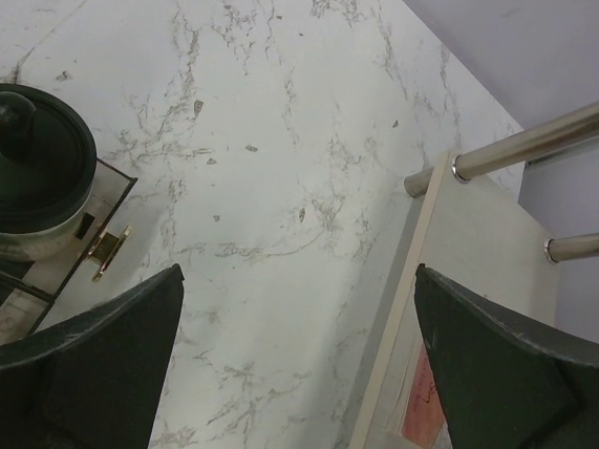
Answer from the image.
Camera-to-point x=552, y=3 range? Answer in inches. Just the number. 18.5
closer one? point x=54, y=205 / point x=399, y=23 point x=54, y=205
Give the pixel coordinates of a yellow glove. not found
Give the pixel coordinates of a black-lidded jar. x=21, y=167
